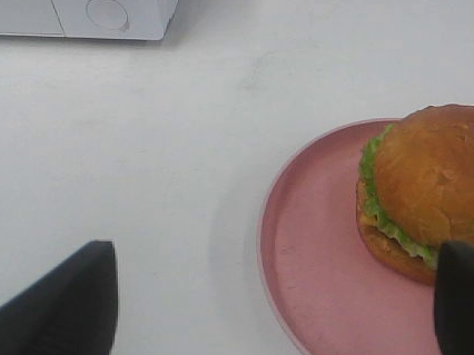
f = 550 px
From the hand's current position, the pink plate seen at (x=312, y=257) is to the right.
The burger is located 224 mm from the end effector's fingertips.
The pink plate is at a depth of 387 mm.
